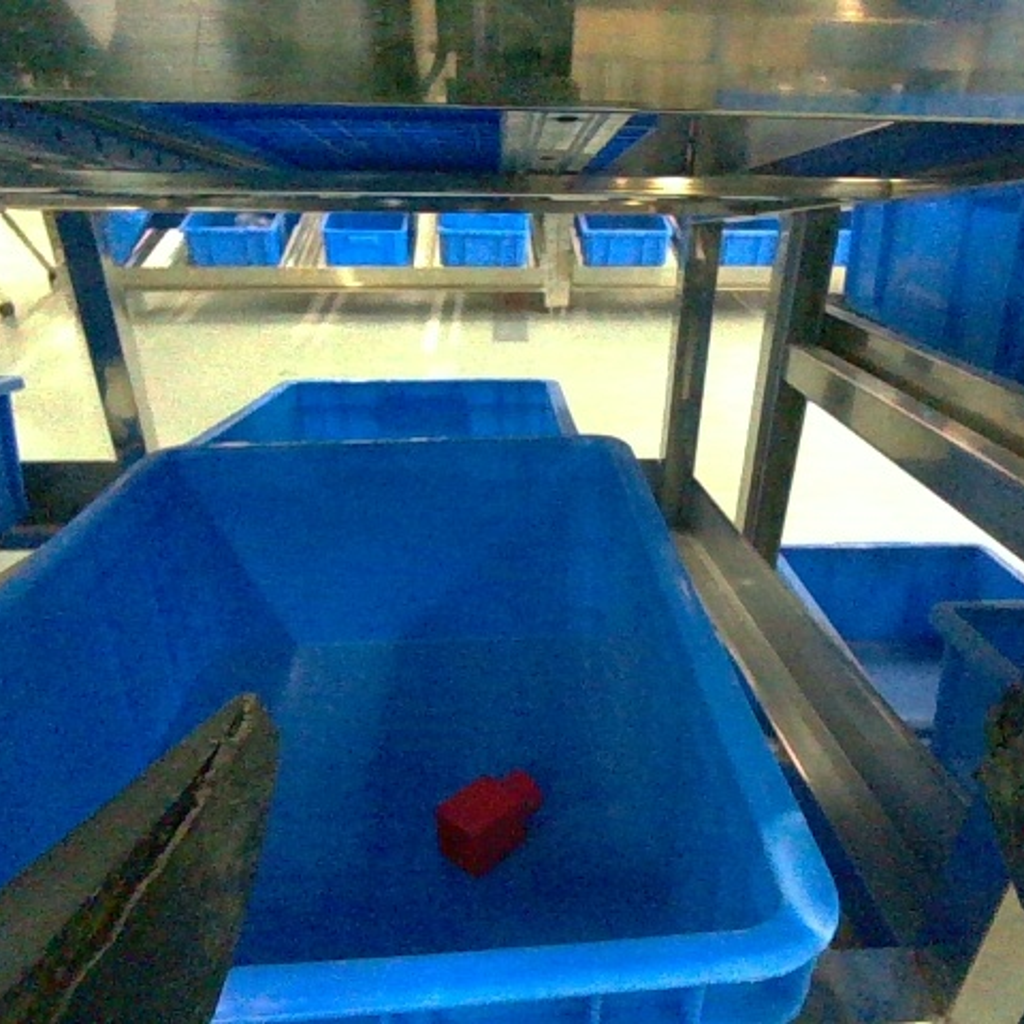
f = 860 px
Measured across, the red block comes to forty-four millimetres.
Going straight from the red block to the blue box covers two hundred thirty millimetres.
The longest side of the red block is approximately sixty-two millimetres.
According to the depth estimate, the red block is four hundred fifty-seven millimetres from the camera.
